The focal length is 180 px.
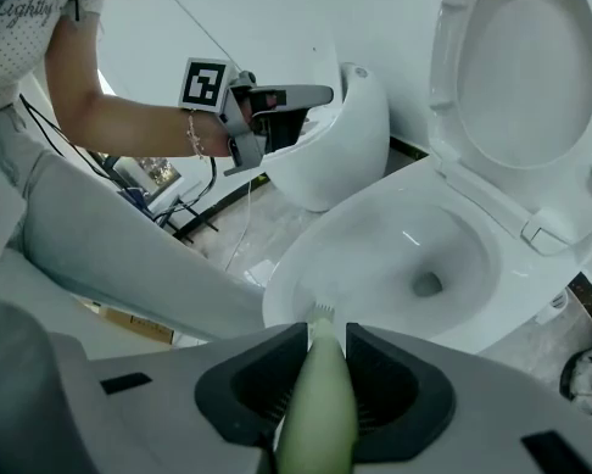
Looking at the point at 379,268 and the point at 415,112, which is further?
the point at 415,112

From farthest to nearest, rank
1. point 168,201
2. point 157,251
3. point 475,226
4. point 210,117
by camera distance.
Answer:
point 168,201
point 157,251
point 475,226
point 210,117

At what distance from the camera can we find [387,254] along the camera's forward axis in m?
0.388

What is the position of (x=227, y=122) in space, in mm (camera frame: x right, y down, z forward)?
(-86, -136, 198)

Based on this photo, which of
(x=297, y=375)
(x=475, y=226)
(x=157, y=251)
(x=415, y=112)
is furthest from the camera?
(x=415, y=112)

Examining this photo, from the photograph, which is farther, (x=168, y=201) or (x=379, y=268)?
(x=168, y=201)

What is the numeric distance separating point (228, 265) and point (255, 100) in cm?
110.3

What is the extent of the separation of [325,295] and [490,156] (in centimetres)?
39.8

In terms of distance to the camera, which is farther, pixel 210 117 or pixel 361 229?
pixel 361 229

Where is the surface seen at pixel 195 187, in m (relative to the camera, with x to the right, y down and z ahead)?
(-0.850, -0.410, 1.461)

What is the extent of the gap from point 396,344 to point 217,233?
1.544 meters

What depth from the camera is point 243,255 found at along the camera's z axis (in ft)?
3.769

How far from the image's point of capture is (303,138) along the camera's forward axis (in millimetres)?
677

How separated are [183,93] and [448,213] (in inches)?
18.96

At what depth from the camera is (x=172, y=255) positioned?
1.556 feet

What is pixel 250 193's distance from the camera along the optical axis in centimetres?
152.5

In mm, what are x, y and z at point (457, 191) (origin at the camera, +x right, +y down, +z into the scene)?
(298, -86, 259)

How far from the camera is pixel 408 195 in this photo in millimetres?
332

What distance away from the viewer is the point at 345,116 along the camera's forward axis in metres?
0.607

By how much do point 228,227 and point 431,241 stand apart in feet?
4.437

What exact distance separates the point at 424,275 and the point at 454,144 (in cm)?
33.5

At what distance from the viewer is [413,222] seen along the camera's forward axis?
0.348m

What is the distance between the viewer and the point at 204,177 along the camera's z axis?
56.01 inches
